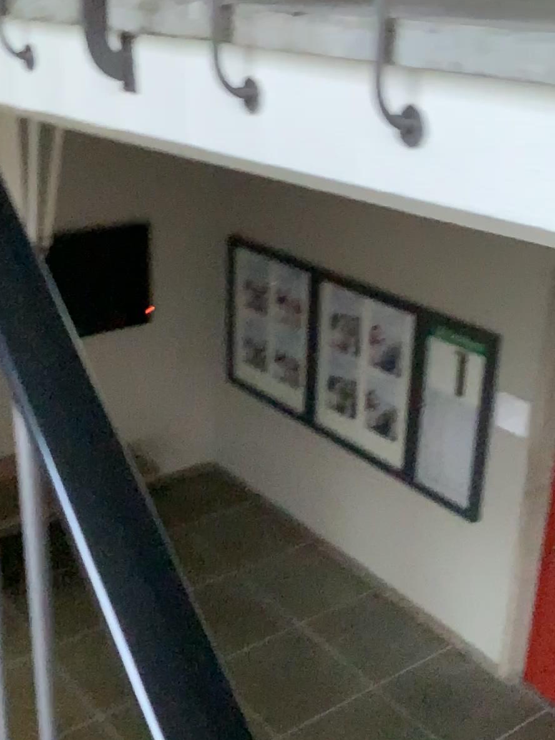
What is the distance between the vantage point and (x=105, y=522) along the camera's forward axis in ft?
1.71

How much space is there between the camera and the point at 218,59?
139cm

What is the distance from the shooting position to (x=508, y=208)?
112 centimetres

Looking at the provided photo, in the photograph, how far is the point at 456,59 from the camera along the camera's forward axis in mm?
1053

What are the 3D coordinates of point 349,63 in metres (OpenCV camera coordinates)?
(0.09, -0.36, 1.18)

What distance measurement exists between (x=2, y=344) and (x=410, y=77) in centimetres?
69

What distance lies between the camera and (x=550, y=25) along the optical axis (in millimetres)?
1029

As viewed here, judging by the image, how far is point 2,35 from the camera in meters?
1.79

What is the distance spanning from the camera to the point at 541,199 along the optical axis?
1.07 metres

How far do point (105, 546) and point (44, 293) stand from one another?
0.61ft

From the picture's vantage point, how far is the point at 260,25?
126cm

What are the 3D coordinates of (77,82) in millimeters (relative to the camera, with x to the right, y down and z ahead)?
(-341, -491, 1693)

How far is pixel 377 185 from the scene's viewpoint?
1.24m

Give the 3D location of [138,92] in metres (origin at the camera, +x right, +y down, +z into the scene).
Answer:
(-0.22, -0.44, 1.57)
